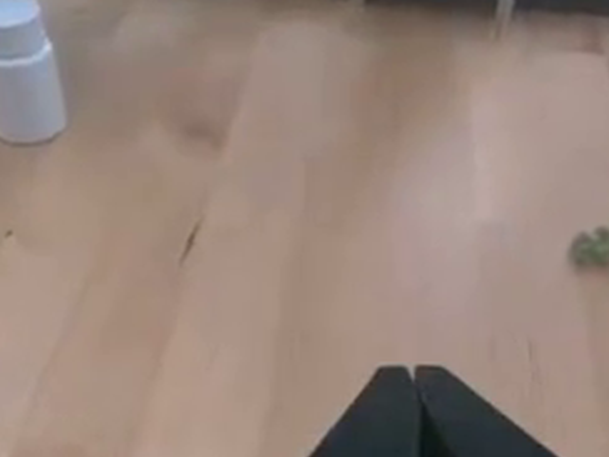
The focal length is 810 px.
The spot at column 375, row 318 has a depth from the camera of 37 cm.
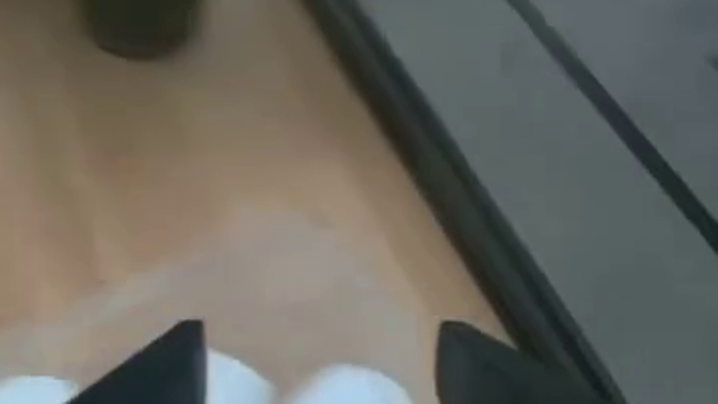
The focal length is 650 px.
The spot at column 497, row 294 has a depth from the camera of 31 cm.
